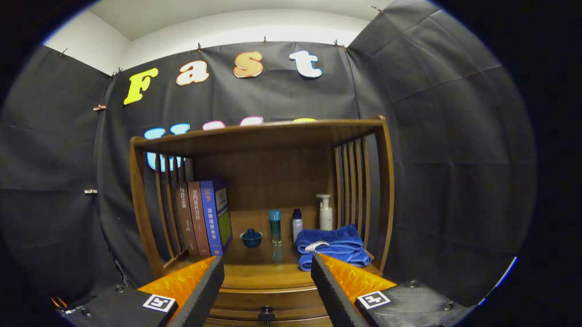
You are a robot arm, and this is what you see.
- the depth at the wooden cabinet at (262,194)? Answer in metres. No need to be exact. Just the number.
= 0.67
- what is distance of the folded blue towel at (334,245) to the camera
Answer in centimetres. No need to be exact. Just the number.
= 41
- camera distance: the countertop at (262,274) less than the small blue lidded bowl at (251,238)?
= Yes.
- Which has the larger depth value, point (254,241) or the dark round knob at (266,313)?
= point (254,241)
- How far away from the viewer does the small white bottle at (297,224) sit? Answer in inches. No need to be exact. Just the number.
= 22
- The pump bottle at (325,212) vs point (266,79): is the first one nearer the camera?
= Yes.
